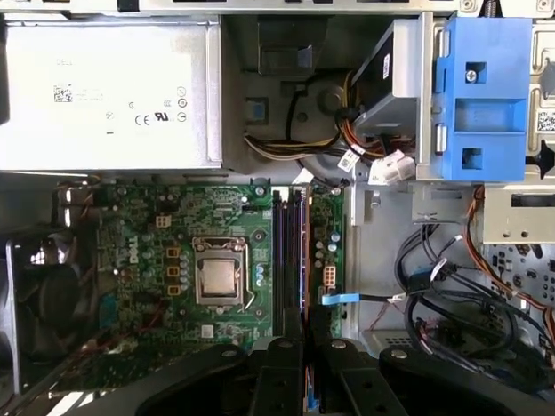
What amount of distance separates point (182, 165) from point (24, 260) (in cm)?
11.4

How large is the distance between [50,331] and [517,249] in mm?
378

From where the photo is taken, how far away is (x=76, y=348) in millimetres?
261

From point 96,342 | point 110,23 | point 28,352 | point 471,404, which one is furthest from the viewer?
point 96,342

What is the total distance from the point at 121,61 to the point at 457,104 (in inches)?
7.08

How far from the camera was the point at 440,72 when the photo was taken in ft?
0.607

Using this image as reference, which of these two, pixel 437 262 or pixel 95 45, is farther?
pixel 437 262

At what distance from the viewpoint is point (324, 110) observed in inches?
13.45

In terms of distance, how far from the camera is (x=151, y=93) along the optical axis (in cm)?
19.0

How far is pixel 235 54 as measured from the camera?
0.837 feet

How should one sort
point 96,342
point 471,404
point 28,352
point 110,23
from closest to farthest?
point 471,404, point 110,23, point 28,352, point 96,342

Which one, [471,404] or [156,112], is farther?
[156,112]

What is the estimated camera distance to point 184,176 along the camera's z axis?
338 mm

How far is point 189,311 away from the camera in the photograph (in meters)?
0.344

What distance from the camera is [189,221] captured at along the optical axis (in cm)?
33.8

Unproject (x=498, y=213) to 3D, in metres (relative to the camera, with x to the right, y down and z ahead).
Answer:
(0.121, 0.003, 0.191)

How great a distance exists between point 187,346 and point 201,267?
80 millimetres

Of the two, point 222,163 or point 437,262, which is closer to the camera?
point 222,163

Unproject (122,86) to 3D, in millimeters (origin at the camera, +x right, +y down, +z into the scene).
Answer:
(-84, -66, 189)

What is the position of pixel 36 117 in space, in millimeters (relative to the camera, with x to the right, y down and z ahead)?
(-132, -49, 190)

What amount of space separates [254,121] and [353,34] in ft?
0.468

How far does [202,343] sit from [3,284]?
191 millimetres

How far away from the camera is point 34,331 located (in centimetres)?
21.5
